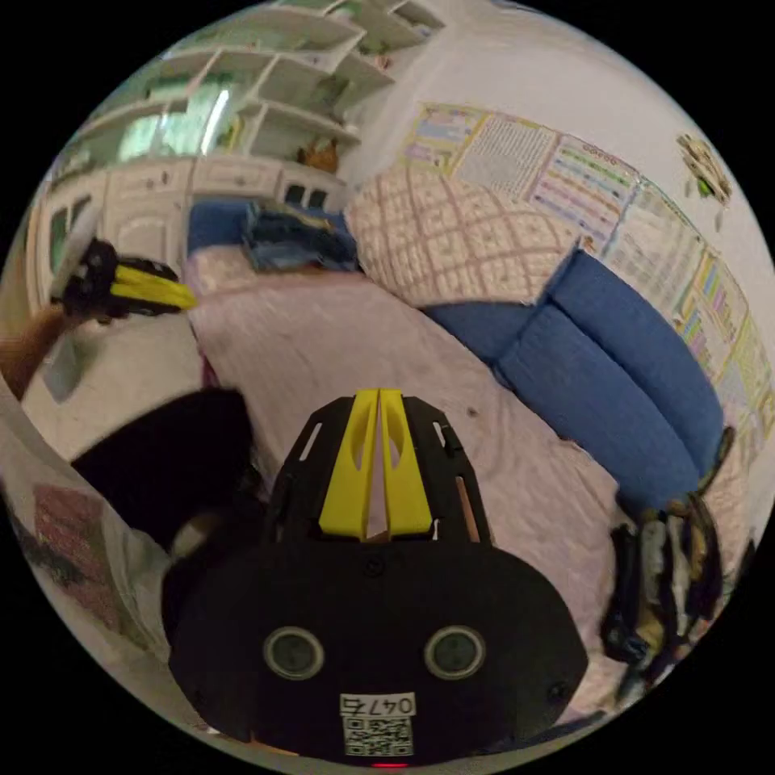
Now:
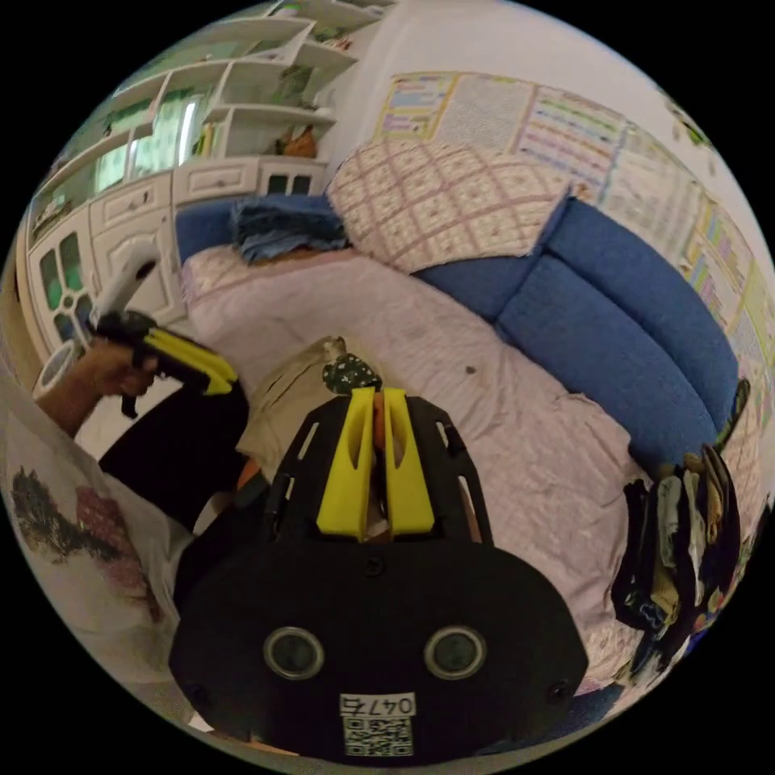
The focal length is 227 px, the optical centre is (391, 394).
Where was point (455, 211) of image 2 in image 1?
[468, 252]
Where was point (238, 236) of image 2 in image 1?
[251, 239]
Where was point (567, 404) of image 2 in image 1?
[559, 451]
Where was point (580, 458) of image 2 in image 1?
[570, 503]
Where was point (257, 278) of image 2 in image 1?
[265, 288]
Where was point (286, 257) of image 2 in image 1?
[296, 271]
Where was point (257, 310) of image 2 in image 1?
[261, 321]
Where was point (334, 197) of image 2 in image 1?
[350, 218]
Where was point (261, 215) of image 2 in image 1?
[278, 222]
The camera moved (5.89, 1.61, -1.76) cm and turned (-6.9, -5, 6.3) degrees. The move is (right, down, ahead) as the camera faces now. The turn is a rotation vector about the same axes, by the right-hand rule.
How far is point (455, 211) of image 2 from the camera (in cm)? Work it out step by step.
In image 1: (468, 252)
Lens distortion: too large to triangulate
Depth ≈ 68.6 cm
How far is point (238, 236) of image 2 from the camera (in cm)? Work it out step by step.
In image 1: (251, 239)
Lens distortion: too large to triangulate
Depth ≈ 68.3 cm
